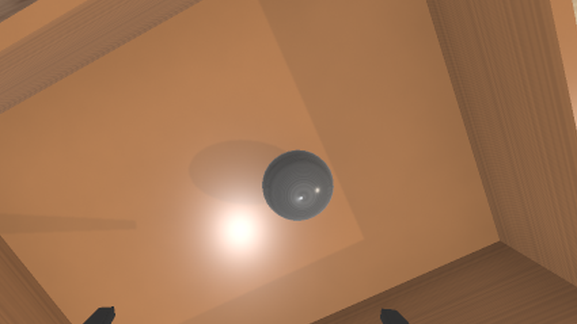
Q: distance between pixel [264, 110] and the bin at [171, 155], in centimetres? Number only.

6.1

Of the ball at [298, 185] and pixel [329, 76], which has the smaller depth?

ball at [298, 185]

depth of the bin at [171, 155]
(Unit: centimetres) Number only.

19.8

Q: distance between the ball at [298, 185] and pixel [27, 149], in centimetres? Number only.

16.0

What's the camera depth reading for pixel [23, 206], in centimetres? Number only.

19.1

